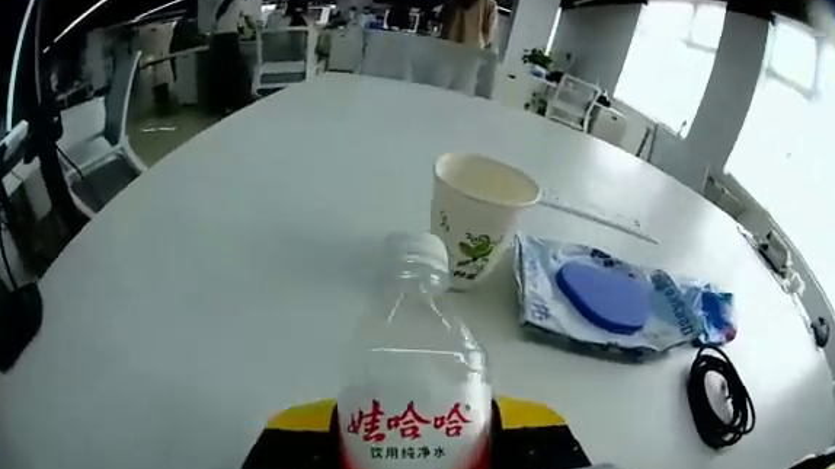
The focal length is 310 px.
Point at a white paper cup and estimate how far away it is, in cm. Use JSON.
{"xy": [479, 217], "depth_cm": 17.6}
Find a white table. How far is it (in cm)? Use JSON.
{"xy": [204, 270], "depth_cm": 19.2}
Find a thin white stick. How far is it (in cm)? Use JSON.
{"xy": [597, 217], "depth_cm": 36.6}
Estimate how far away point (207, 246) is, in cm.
20.9
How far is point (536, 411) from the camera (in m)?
0.086
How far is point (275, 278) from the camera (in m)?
0.201
